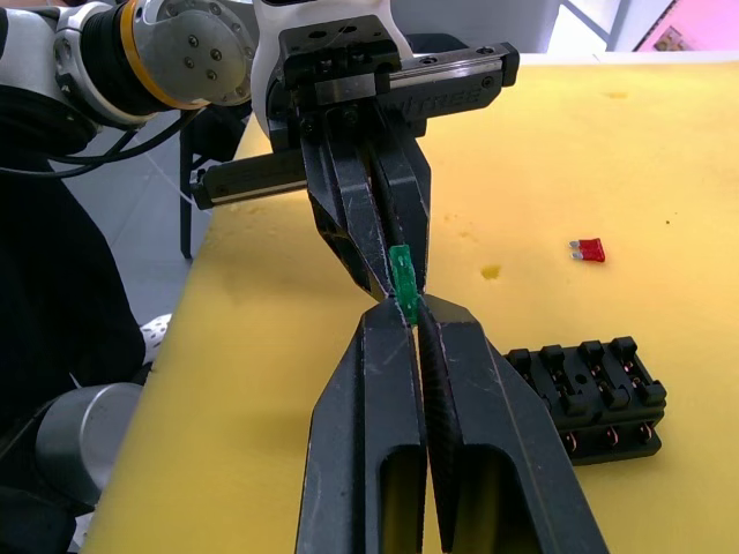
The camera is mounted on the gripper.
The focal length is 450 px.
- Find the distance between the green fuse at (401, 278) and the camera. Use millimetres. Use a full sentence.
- From where the picture was taken, the green fuse at (401, 278) is about 99 millimetres away.
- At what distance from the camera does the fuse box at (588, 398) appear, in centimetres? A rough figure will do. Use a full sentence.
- Seen from the camera, the fuse box at (588, 398) lies at a depth of 18 centimetres.
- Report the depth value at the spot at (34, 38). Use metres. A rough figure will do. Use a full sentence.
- The distance between the lens and the spot at (34, 38) is 0.25 metres.
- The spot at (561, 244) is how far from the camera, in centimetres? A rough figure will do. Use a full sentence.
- Along the camera's viewing axis, the spot at (561, 244) is 29 centimetres out.
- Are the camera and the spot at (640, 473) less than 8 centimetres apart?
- no
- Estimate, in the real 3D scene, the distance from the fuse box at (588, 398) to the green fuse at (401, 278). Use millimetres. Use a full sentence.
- Measured point to point, the fuse box at (588, 398) and the green fuse at (401, 278) are 125 millimetres apart.
